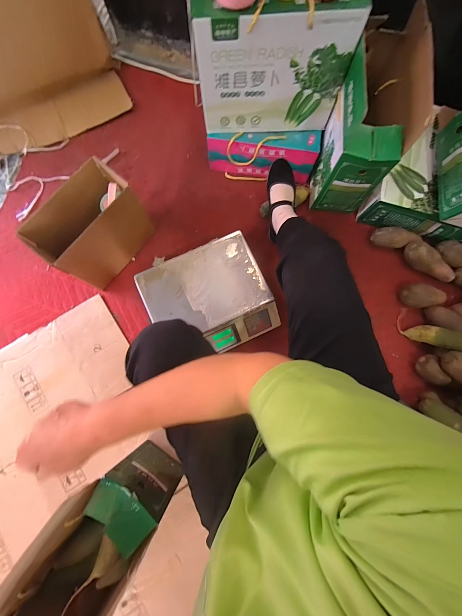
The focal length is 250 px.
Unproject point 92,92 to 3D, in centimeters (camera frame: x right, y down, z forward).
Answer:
(-51.2, -79.8, 93.8)

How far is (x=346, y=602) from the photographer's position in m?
0.132

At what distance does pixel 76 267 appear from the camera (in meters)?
0.649

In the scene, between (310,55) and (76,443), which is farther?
(310,55)

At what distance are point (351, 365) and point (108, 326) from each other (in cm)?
68.5

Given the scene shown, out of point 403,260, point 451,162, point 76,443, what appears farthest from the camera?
point 403,260

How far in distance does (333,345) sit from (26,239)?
74.0 centimetres

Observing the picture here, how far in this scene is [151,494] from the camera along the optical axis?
1.673 feet

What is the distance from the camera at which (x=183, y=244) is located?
2.756ft

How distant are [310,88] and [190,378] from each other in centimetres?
77.3

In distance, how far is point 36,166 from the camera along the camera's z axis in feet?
2.946

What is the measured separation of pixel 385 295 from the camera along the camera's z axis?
2.937 ft

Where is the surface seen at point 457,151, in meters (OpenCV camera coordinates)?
(0.590, -0.409, 0.662)

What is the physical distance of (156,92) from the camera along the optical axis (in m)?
0.939

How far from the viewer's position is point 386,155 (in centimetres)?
59.2

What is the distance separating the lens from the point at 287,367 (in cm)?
22.9

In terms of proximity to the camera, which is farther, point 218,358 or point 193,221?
point 193,221

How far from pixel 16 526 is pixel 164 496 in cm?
53.4

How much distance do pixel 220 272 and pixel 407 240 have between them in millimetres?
585

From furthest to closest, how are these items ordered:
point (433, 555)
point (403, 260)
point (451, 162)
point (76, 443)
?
point (403, 260), point (451, 162), point (76, 443), point (433, 555)

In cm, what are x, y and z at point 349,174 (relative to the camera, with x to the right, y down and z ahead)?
(30.4, -34.3, 65.4)

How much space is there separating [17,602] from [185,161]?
1174 millimetres

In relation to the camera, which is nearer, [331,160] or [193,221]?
[331,160]
